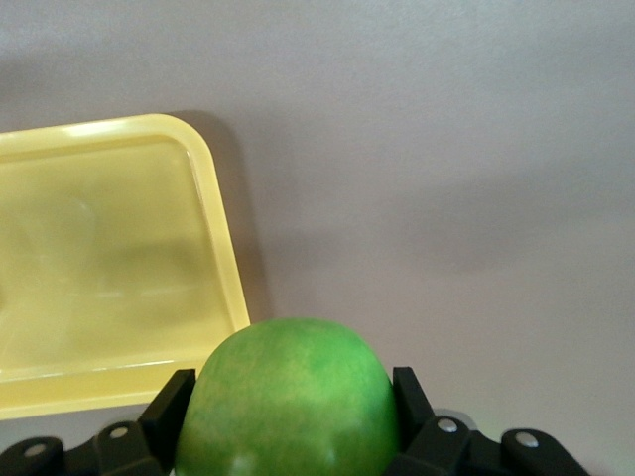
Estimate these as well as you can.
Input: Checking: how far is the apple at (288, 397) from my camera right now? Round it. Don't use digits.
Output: Eleven centimetres.
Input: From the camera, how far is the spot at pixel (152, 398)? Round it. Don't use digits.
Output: Thirty-seven centimetres.
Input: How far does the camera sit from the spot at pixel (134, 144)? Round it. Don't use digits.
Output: Twenty-nine centimetres.
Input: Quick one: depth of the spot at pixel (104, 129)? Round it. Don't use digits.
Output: Twenty-seven centimetres.
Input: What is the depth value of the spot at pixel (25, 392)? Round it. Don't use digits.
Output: Thirty-eight centimetres.
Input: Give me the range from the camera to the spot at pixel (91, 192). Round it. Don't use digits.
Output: Thirty-one centimetres.
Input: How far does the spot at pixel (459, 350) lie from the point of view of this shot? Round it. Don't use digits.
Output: Forty centimetres.
